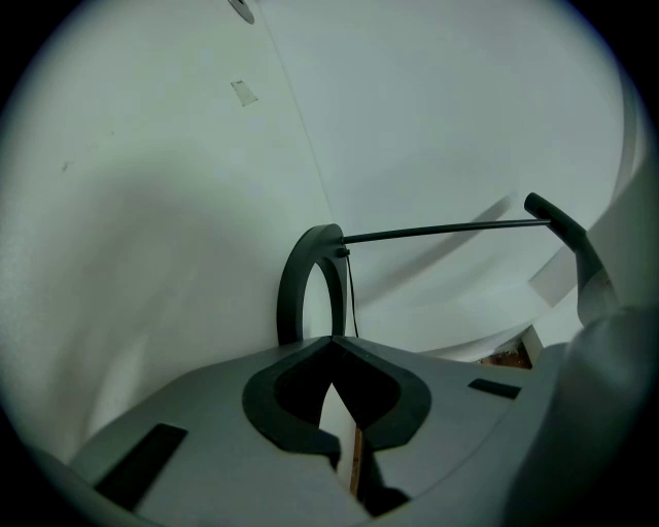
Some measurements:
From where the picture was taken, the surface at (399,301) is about 427 millimetres away.
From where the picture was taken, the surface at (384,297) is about 423 millimetres away.
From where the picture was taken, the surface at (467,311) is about 367 millimetres away.
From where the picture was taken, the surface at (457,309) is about 384 millimetres away.
